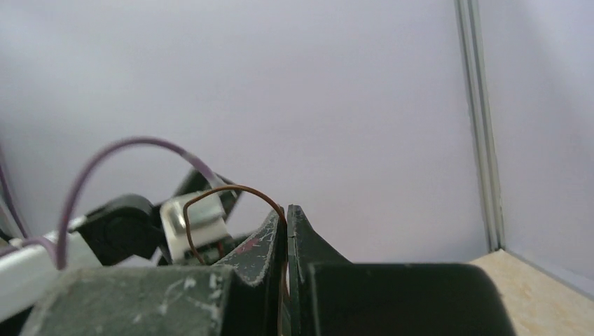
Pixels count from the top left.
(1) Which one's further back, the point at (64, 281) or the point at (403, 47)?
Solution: The point at (403, 47).
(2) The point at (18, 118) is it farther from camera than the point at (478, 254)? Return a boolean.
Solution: False
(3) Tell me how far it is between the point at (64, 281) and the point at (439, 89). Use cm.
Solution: 77 cm.
